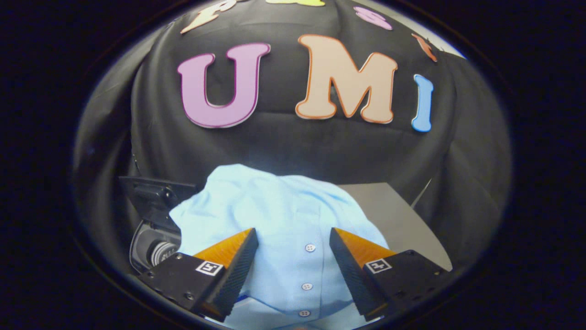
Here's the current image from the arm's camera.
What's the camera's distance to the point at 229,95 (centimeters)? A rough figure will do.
The depth is 35 cm.
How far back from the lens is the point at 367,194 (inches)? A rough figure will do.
Depth: 11 in.
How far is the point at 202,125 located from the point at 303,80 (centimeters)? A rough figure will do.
35 cm
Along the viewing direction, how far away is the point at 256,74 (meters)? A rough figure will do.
Maybe 0.32 m.
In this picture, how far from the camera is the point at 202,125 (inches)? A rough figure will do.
16 in.
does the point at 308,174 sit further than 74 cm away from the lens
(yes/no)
No
